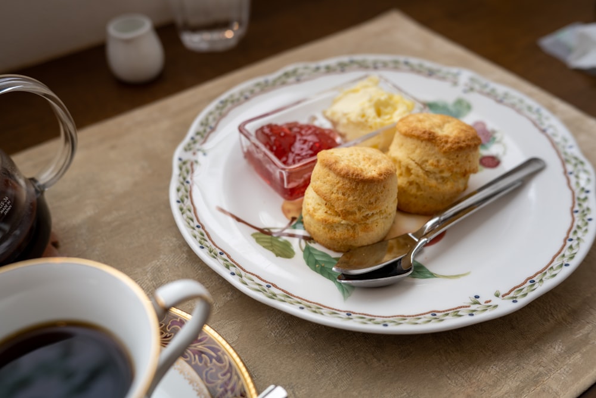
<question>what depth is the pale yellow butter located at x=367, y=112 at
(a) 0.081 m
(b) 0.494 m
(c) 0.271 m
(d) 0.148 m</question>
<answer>b</answer>
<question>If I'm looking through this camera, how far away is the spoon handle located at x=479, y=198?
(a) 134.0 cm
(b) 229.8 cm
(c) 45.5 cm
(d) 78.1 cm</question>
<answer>c</answer>
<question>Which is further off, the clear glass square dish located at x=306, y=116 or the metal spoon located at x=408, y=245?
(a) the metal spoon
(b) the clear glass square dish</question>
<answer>b</answer>
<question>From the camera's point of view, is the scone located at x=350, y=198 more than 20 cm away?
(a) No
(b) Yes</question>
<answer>b</answer>
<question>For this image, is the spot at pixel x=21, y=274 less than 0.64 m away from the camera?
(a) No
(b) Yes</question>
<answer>b</answer>
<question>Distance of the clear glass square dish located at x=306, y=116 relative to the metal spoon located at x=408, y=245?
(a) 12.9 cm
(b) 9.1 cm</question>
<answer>a</answer>
